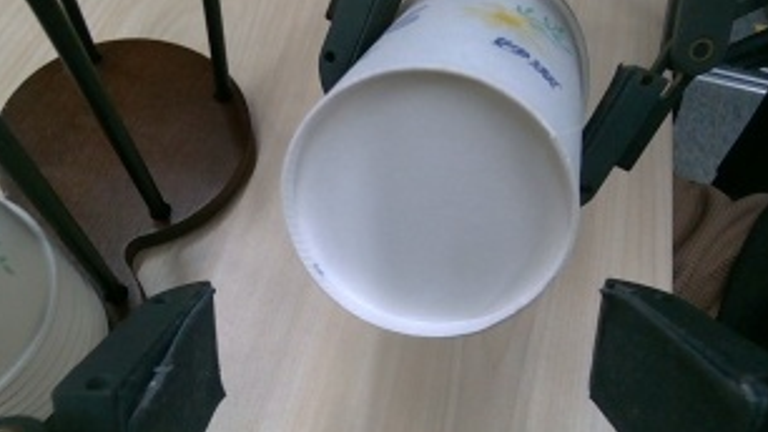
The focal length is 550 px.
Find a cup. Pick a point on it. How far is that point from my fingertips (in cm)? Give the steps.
Where the fingertips would meet: pixel (400, 315), depth ~ 11.4 cm
Cup: pixel (432, 159), depth ~ 9.5 cm
Ahead = object depth - fingertip depth = 9.5 - 11.4 = -1.9 cm
Right of the fingertips ~ 0.4 cm
Down from the fingertips ~ -2.8 cm
Total distance = sqrt(ahead**2 + right**2 + down**2) = sqrt((-1.9)**2 + 0.4**2 + (-2.8)**2) = 3.4 cm
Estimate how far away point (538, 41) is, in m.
0.107
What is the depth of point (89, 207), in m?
0.215
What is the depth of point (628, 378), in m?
0.087
